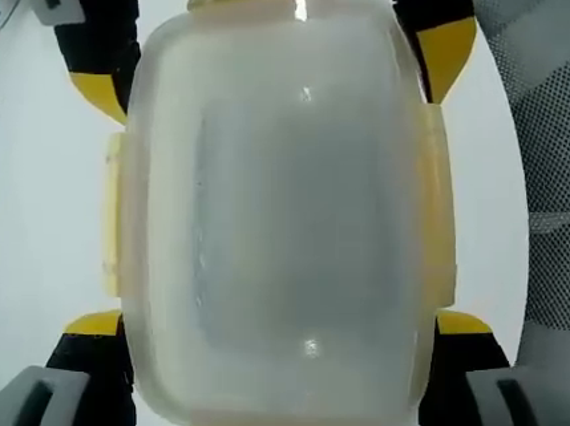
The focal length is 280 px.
Between the spot at [85, 292] and the spot at [502, 102], the lens is nearest to the spot at [502, 102].
Measured from the camera, the spot at [508, 250] is 13 centimetres away.
Between the spot at [92, 268] and the spot at [453, 128], the object deeper in the scene is the spot at [92, 268].
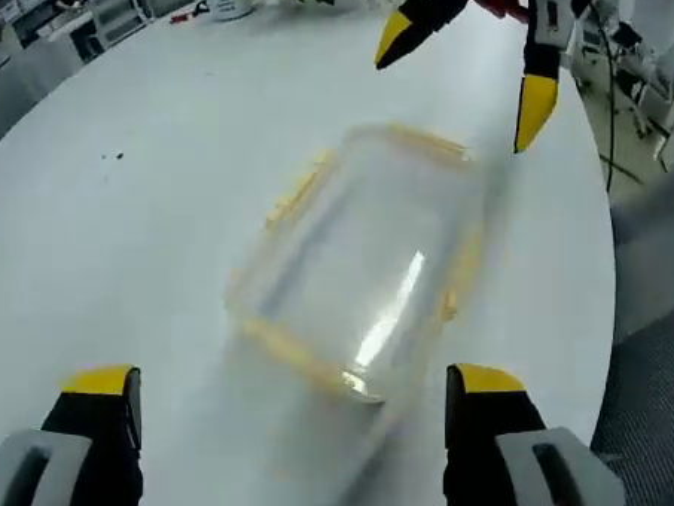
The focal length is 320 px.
Between the container at [362, 262] and the spot at [402, 162], the lens is nearest to the container at [362, 262].
Measured from the camera, the spot at [188, 293] is 23 centimetres away.
Between the spot at [185, 197] and the spot at [512, 3], the object deeper in the scene is the spot at [185, 197].
